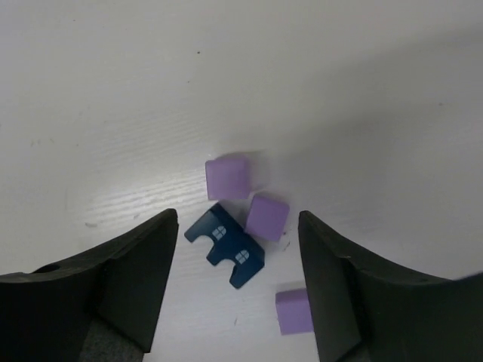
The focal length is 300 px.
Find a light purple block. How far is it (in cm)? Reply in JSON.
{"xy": [227, 173], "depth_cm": 21.3}
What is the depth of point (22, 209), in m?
0.261
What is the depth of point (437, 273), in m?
0.238
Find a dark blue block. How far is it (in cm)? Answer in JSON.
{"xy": [234, 245], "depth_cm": 21.9}
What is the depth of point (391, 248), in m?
0.239
